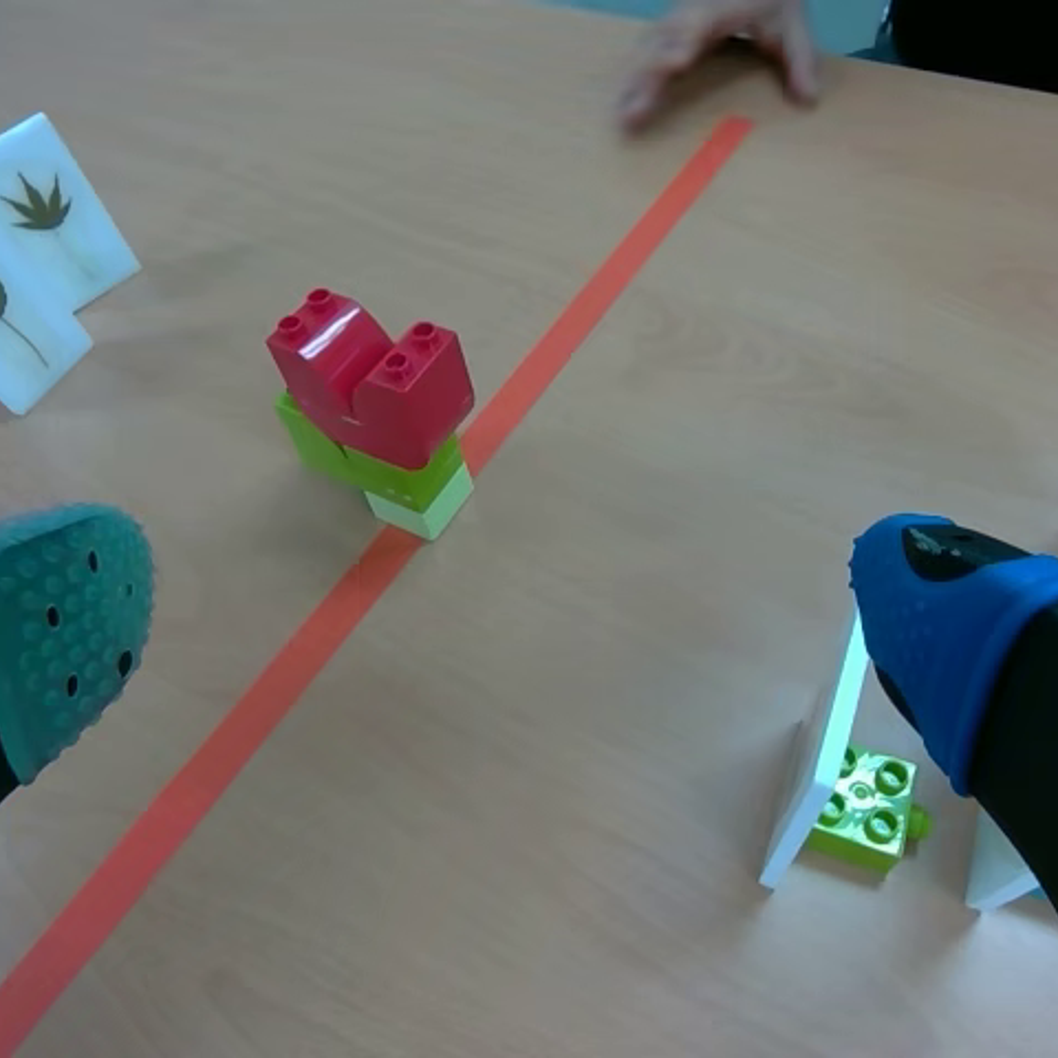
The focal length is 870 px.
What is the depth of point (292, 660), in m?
0.344
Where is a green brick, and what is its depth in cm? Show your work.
Pixel: (871, 814)
Edge pixels: (856, 865), (894, 759)
Apparent size = √((894 − 856)² + (865 − 759)²) = 113 px
Real size ≈ 3.6 cm
Distance from the camera = focal length × real size / apparent size = 870 × 3.6 / 113 = 27.7 cm
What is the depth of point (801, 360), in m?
0.414
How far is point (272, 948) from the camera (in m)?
0.284
